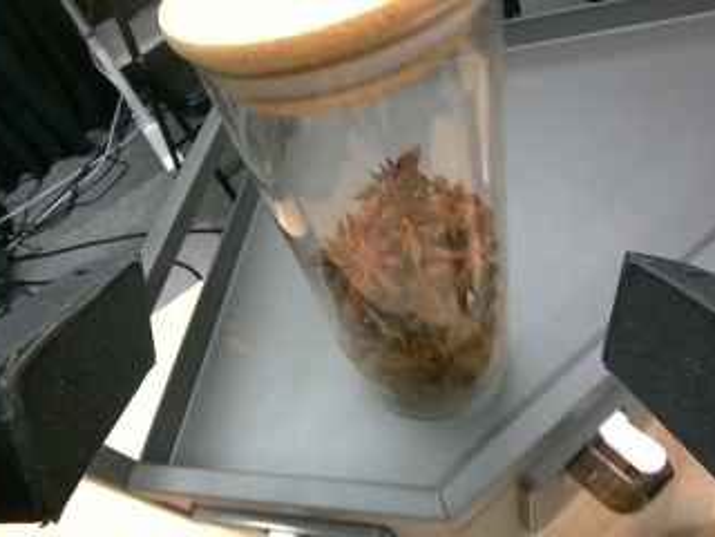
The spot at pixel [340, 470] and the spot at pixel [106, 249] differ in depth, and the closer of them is the spot at pixel [340, 470].
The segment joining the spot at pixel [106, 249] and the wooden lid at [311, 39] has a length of 162.1 cm.
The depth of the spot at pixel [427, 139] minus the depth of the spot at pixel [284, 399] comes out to -11.3 cm.
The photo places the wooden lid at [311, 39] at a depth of 8.1 cm.
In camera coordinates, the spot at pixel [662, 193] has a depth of 22.9 cm.
